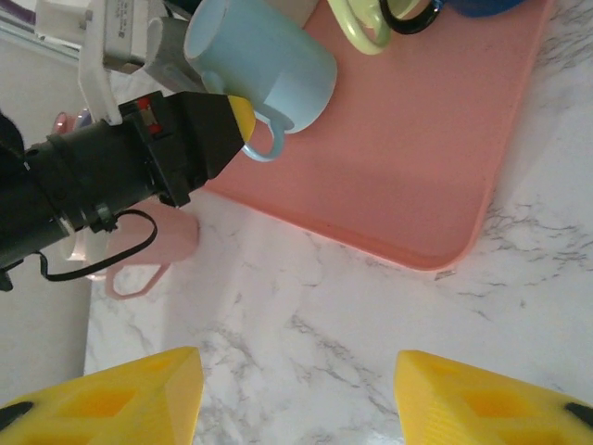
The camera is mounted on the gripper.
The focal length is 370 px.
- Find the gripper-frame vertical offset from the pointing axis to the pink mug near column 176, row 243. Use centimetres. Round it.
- 13 cm down.
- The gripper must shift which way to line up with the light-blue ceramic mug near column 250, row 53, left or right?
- Left.
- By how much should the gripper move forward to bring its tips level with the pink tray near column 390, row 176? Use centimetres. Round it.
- About 20 cm.
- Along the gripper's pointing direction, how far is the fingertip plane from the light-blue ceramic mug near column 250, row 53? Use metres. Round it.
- About 0.22 m.
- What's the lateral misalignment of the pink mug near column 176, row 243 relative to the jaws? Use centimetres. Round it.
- 15 cm to the left.
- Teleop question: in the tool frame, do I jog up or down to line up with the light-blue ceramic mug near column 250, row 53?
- Up.
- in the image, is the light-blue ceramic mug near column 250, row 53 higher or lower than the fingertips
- Higher.
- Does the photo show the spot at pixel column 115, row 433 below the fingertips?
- Yes.
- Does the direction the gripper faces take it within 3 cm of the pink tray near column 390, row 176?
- No.
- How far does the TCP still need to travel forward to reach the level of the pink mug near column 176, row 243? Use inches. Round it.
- About 12 in.
